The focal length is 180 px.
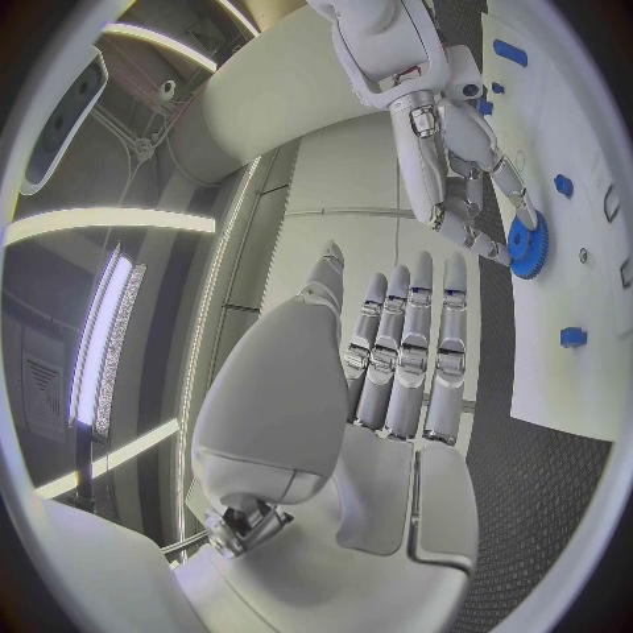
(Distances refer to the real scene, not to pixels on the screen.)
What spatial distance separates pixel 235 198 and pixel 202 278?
0.81m

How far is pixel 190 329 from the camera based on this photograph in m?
1.52

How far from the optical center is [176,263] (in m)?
1.68

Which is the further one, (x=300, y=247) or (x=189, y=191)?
(x=189, y=191)

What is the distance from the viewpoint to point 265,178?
2067 millimetres

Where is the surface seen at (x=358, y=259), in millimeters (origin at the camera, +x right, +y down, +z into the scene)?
(233, -278, 1029)

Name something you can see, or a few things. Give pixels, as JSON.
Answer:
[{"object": "gear", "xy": [528, 245]}]

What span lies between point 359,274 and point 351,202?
0.42m

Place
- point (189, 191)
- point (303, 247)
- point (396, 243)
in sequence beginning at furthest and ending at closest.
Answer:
1. point (189, 191)
2. point (303, 247)
3. point (396, 243)

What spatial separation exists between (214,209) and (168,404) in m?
1.90

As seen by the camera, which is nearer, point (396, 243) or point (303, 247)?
point (396, 243)

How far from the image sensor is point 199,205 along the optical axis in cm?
179.1

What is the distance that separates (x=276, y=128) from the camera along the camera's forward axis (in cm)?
111.2

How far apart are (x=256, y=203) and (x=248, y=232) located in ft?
1.10

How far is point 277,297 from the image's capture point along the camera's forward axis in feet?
4.10

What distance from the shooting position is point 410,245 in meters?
0.90

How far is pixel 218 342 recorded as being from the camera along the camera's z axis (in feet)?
6.07

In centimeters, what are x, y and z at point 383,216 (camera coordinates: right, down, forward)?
(39.1, -49.0, 98.5)
